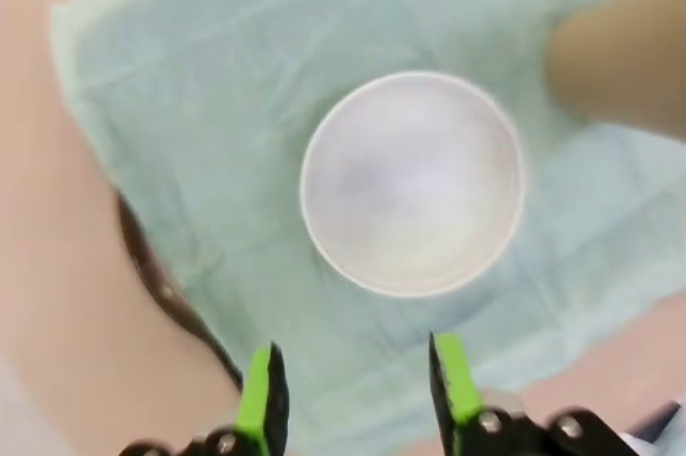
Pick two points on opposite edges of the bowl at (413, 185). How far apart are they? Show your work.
Real size ≈ 12.7 cm
Edges: (412, 71), (412, 298)
Size in the image = 298 - 71 = 227 px
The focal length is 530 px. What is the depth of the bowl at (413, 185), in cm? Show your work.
Depth = focal length × real size / size in the image = 530 × 12.7 / 227 = 29.7 cm
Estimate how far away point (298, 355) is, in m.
0.315
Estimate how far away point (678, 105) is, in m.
0.178
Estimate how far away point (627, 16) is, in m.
0.209
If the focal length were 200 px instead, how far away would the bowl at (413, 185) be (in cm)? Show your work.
Depth = focal length × real size / size in the image = 200 × 12.7 / 227 = 11.2 cm
